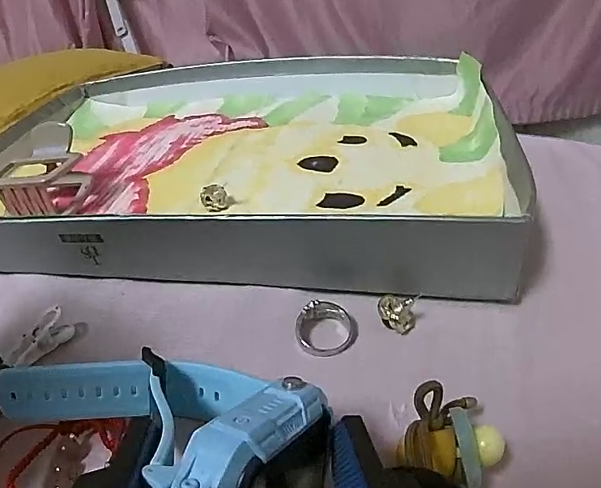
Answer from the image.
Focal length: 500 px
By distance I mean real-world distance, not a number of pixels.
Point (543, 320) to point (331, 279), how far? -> about 86 mm
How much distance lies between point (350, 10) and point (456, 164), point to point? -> about 1126 mm
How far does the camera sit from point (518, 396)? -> about 149 mm
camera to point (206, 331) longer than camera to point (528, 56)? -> no
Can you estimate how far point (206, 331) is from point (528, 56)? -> about 1289 mm
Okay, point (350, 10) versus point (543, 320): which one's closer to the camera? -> point (543, 320)
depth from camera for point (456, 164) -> about 272 mm
